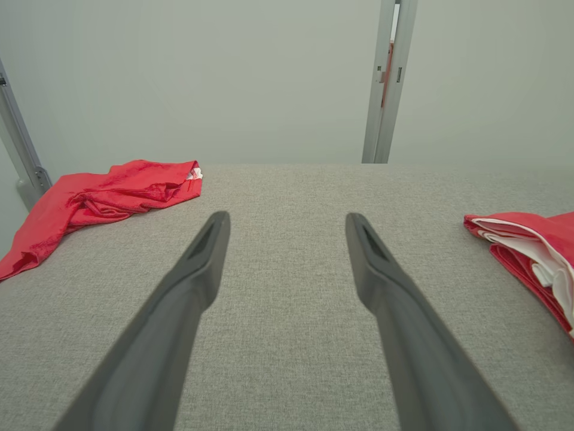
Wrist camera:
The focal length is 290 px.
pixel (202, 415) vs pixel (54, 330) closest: pixel (202, 415)
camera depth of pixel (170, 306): 6.8 cm
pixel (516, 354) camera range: 21.8 cm
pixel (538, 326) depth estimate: 23.5 cm
